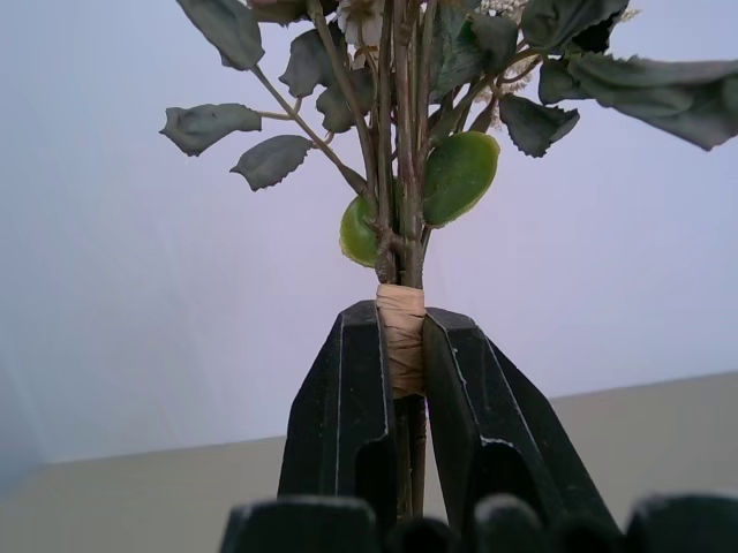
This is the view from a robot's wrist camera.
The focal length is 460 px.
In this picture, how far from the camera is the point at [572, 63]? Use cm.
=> 10.7
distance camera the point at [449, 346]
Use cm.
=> 7.6
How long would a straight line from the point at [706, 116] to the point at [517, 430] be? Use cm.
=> 7.3
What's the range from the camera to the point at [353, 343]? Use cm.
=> 7.6
